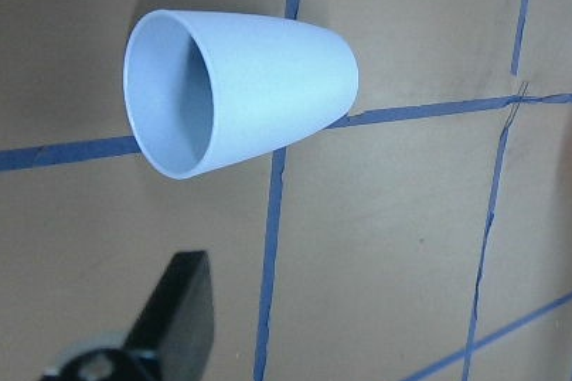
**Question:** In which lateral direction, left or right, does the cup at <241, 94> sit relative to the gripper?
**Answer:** Should be left.

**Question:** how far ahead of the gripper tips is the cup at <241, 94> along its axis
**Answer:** 13.7 centimeters ahead.

